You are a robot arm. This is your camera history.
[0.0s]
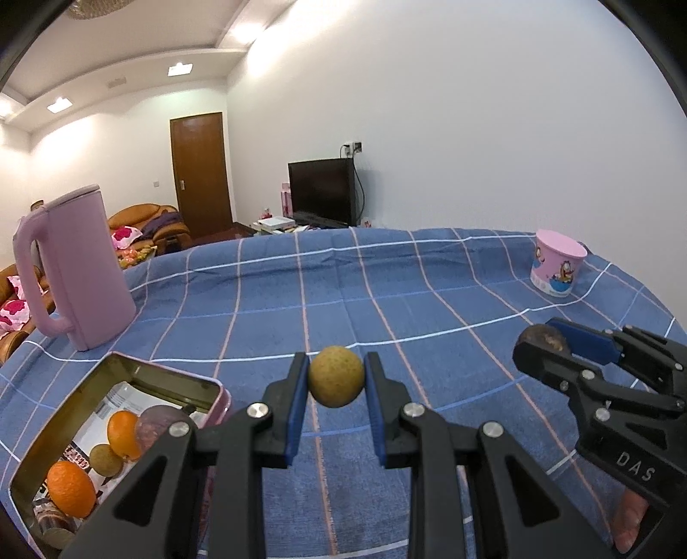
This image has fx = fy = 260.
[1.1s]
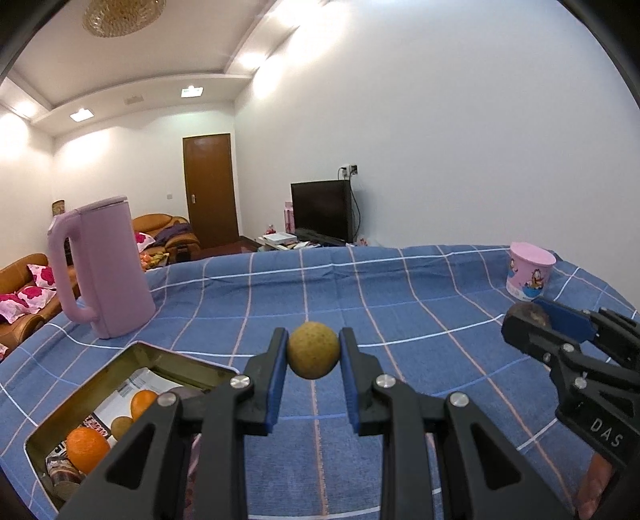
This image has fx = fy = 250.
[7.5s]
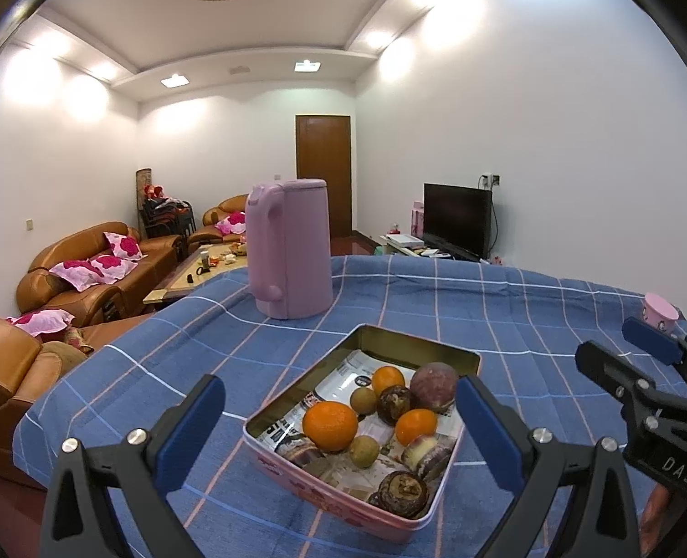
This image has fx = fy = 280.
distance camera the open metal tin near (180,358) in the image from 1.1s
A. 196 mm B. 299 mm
A

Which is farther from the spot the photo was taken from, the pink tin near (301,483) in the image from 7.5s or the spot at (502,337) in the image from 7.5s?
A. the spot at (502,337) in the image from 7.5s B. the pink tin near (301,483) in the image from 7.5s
A

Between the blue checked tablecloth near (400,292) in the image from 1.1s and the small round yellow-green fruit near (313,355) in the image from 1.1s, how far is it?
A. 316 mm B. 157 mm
A

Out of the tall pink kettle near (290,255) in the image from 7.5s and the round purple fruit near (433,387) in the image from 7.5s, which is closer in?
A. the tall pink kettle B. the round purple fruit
B

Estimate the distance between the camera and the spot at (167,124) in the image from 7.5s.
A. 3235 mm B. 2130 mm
A

